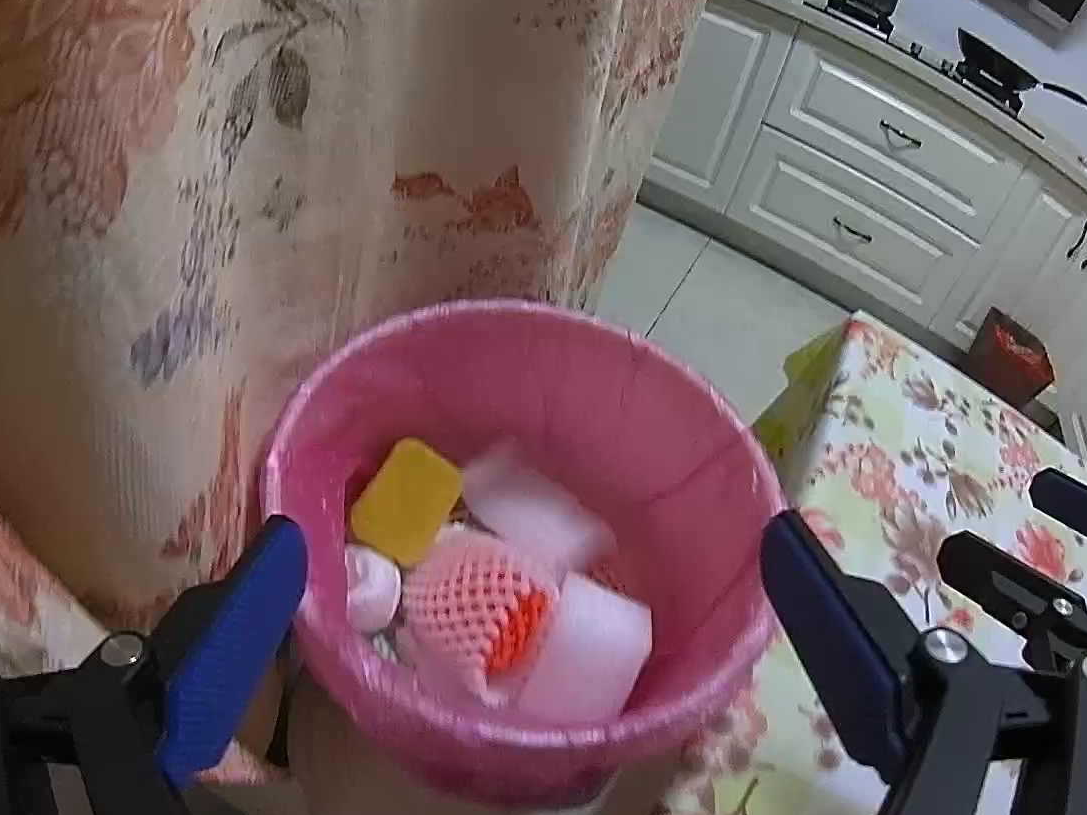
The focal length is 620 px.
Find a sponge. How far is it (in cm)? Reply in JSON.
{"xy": [400, 513], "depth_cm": 35.0}
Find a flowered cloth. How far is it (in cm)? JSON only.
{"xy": [895, 455], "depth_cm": 43.2}
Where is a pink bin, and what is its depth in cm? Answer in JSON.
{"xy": [606, 414], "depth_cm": 37.6}
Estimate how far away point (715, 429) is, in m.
0.322
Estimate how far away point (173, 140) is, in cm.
12.4
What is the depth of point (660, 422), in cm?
35.2
